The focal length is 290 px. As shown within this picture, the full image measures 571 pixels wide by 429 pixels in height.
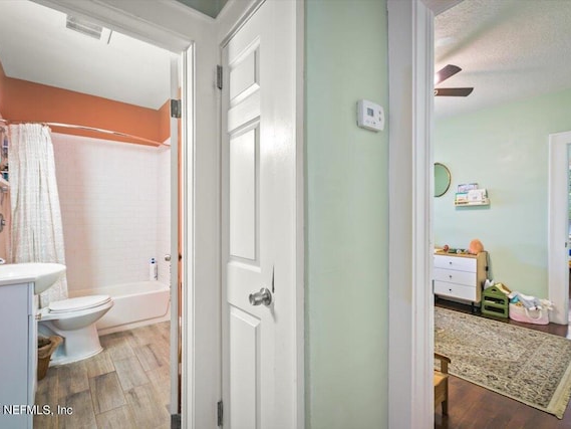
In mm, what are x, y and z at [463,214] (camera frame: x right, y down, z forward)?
(2353, -1, 3810)

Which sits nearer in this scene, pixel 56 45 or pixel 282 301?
pixel 282 301

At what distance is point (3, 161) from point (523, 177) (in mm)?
5246

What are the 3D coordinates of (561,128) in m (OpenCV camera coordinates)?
(2.93, -0.92, 3.06)

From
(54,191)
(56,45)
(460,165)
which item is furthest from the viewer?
(460,165)

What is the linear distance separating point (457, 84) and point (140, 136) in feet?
11.8

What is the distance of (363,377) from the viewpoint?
3.26 feet

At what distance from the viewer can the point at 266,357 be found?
3.22ft

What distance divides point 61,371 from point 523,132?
506 cm

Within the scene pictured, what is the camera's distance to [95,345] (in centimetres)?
248

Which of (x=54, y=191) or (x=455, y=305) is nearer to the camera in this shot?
(x=54, y=191)

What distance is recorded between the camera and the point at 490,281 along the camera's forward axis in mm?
3495

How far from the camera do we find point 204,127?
1287 mm

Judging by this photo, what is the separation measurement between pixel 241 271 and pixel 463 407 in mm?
1682

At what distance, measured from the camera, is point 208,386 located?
1.27 m

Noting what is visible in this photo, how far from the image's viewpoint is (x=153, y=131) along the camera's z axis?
11.7 ft

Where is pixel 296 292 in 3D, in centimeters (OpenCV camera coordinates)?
(3, 23, 83)

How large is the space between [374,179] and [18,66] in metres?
3.31

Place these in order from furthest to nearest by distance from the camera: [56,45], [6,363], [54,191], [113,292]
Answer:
[113,292]
[54,191]
[56,45]
[6,363]

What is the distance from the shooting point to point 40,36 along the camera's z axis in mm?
2120

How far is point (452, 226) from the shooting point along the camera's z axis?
12.9 ft

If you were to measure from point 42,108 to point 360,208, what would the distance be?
3.46 metres
